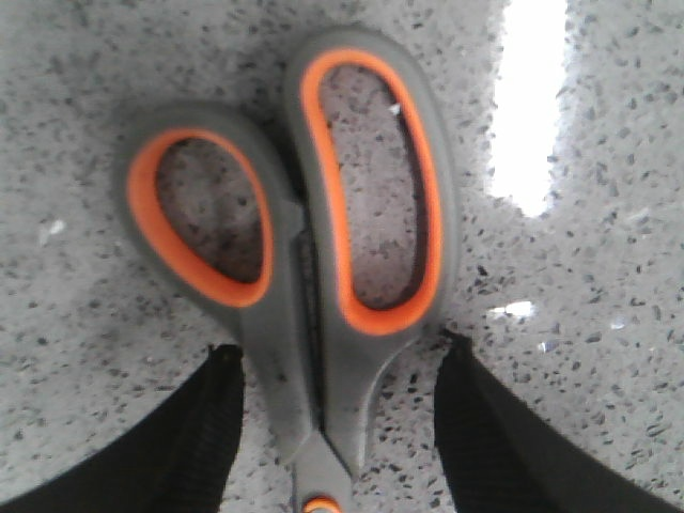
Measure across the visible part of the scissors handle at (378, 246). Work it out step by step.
Real span ≈ 3.2 cm
Opposite edges: (317, 254), (457, 237)
Span in pixels = √((457 - 317)² + (254 - 237)²) = 141 px
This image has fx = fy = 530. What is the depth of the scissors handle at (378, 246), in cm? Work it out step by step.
Distance from the camera = focal length · real span / span in pixels = 530 · 3.2 / 141 = 12.0 cm
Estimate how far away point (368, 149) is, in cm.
12.5
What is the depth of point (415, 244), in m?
0.130
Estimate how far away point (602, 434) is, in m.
0.137
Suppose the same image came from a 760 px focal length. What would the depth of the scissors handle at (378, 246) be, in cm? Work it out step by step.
Distance from the camera = focal length · real span / span in pixels = 760 · 3.2 / 141 = 17.2 cm
